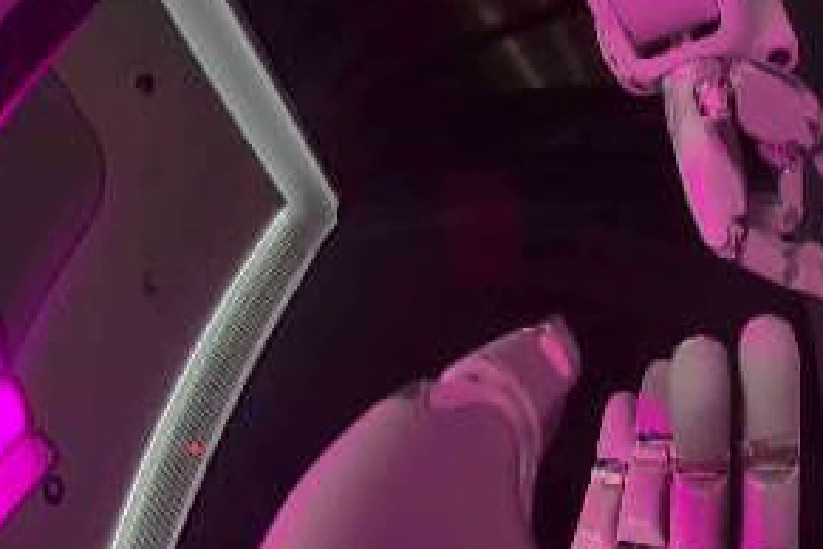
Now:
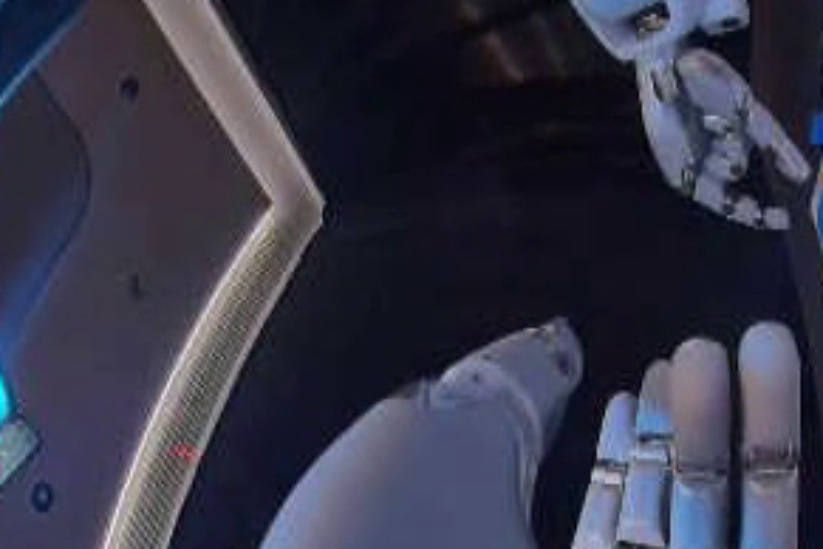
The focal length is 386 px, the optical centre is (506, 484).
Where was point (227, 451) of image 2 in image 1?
[237, 451]
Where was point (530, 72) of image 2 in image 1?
[547, 79]
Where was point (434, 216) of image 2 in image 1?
[447, 223]
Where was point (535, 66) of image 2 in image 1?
[552, 74]
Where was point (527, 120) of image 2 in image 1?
[542, 128]
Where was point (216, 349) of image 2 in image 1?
[227, 348]
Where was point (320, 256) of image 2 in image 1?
[333, 257]
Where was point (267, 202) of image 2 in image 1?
[282, 202]
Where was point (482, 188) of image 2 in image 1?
[496, 196]
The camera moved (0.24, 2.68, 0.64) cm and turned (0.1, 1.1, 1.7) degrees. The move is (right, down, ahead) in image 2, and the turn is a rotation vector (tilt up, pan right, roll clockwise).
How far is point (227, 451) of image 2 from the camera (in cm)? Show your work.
Same point in image 1: (237, 451)
Lens distortion: too large to triangulate
Estimated depth ~ 104.7 cm
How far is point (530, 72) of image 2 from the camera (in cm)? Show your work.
Same point in image 1: (547, 79)
Lens distortion: too large to triangulate
Estimated depth ~ 102.1 cm
